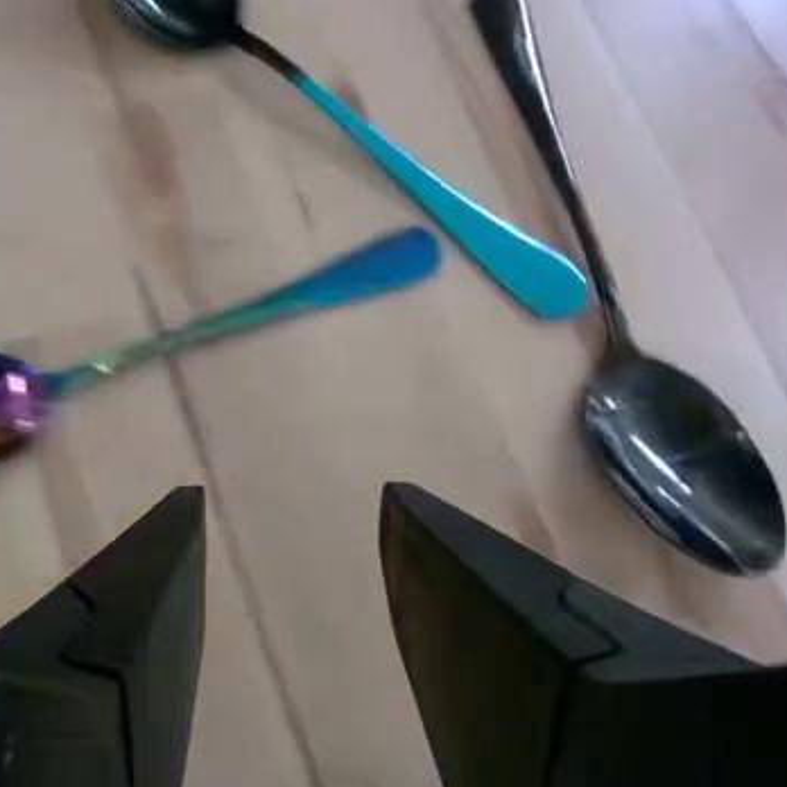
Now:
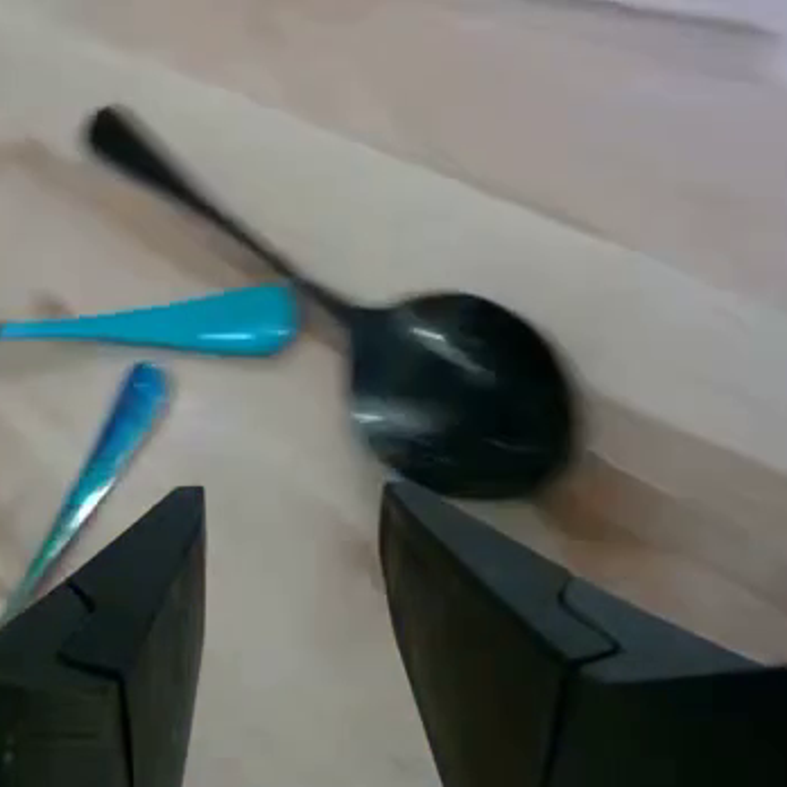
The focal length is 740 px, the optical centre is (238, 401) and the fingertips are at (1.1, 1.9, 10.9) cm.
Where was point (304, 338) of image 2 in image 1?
[569, 324]
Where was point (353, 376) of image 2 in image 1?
[591, 381]
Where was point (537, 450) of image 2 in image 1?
[757, 543]
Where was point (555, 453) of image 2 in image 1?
[775, 551]
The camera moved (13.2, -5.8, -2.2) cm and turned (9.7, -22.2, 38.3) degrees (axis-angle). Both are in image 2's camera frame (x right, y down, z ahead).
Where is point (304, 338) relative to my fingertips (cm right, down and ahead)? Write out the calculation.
Same point in image 1: (569, 324)
Lens distortion: small
Corrected for the turn = (569, 324) rotated by (-9.7, 22.2, -38.3) degrees = (842, 97)
Disparity in x = 842 - 304 = 538 px
Pixels from centre = 842 - 238 = 604 px
Depth = (focal length · move right - pixels from centre · move ahead) / disparity = (740 · 13.2 - 604 · (-2.2)) / 538 = (9768 - (-1328.8)) / 538 = 11096.8 / 538 = 20.6 cm
Right of the camera = (x - centre x) · depth / focal length = (304 - 238) · 20.6 / 740 = 1.8 cm
Down from the camera = (y - centre y) · depth / focal length = (338 - 401) · 20.6 / 740 = -1.8 cm
From the fingertips = (right, down, depth) - fingertips = (1.8, -1.8, 20.6) - (1.1, 1.9, 10.9) = (0.7, -3.7, 9.7) cm
Between the fingers? no
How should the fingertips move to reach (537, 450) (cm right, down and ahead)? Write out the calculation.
Same point in image 1: (757, 543)
Lens distortion: small
Corrected for the turn = (757, 543) rotated by (-9.7, 22.2, -38.3) degrees = (1382, 102)
Disparity in x = 1382 - 537 = 845 px
Pixels from centre = 1382 - 238 = 1144 px
Depth = (focal length · move right - pixels from centre · move ahead) / disparity = (740 · 13.2 - 1144 · (-2.2)) / 845 = (9768 - (-2516.8)) / 845 = 12284.8 / 845 = 14.5 cm
Right of the camera = (x - centre x) · depth / focal length = (537 - 238) · 14.5 / 740 = 5.9 cm
Down from the camera = (y - centre y) · depth / focal length = (450 - 401) · 14.5 / 740 = 1.0 cm
From the fingertips = (right, down, depth) - fingertips = (5.9, 1.0, 14.5) - (1.1, 1.9, 10.9) = (4.8, -0.9, 3.6) cm
Between the fingers? no
